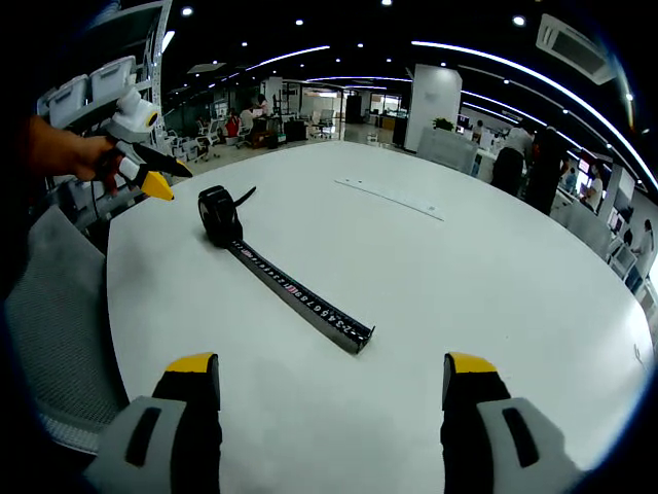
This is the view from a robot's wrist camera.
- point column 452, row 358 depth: 97mm
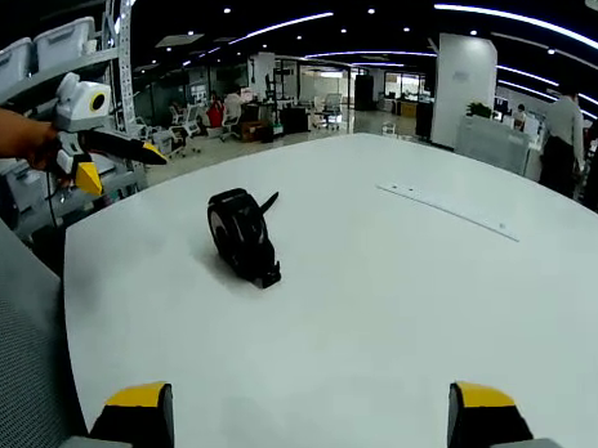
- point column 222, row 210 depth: 287mm
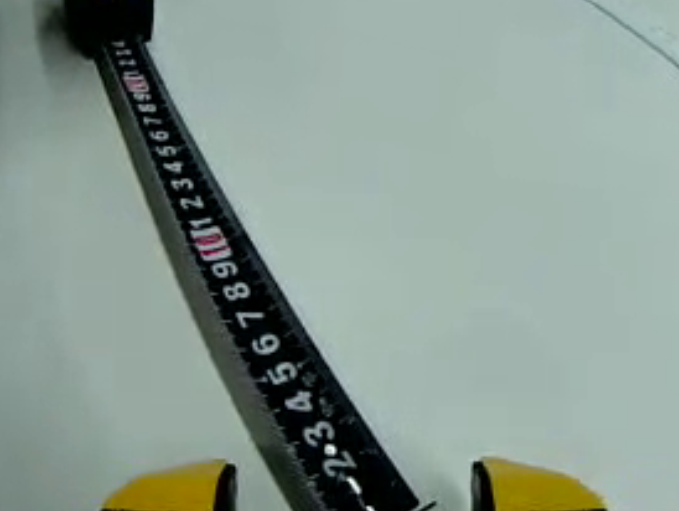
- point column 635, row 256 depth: 193mm
